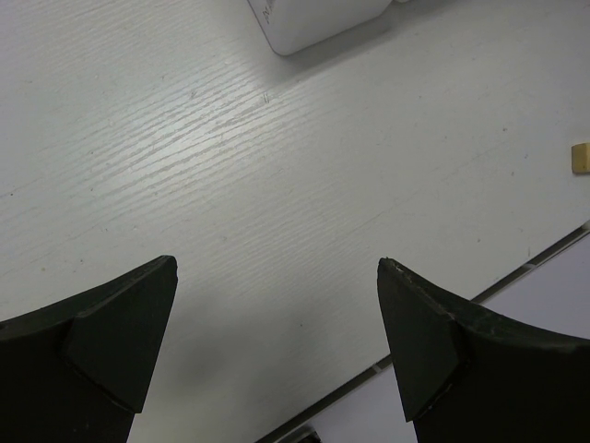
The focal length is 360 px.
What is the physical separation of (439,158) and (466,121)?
0.123 ft

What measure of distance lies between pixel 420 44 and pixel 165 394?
30.5 cm

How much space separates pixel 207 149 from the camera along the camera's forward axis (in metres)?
0.239

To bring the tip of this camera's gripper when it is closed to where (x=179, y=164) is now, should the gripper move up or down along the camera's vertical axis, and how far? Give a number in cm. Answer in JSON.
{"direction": "up", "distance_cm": 5.6}

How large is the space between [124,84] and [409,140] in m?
0.199

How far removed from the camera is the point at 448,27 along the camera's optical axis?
0.887 feet

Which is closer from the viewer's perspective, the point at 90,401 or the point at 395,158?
the point at 90,401

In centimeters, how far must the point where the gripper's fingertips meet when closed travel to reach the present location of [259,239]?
9.7

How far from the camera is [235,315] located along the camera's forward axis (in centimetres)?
24.3

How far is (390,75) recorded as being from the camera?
26.2cm

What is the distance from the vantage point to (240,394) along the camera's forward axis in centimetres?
24.4

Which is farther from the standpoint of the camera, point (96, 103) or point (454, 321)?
point (96, 103)

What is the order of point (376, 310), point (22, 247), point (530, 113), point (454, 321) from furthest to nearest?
point (530, 113)
point (376, 310)
point (22, 247)
point (454, 321)

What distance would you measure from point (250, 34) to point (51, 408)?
0.239 meters

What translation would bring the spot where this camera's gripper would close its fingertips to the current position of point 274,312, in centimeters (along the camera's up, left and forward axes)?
(-4.3, 0.4, 9.9)

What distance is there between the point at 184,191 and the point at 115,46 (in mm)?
101

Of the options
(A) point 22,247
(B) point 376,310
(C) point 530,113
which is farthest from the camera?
(C) point 530,113

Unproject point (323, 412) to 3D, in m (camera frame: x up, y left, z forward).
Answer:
(-0.132, -0.025, 0.254)

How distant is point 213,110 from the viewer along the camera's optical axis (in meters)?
0.239

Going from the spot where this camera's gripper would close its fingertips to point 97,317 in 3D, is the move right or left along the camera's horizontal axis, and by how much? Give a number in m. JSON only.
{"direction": "left", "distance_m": 0.042}

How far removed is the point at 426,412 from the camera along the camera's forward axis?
96 mm

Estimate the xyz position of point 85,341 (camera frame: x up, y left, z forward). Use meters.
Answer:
(-0.028, 0.048, 0.085)

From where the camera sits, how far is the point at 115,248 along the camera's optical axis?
0.229 meters

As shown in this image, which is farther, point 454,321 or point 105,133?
point 105,133

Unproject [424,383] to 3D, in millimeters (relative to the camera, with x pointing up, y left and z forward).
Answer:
(-43, -37, 97)

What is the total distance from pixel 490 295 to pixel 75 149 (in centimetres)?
31.4

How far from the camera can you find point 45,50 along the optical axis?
221 mm
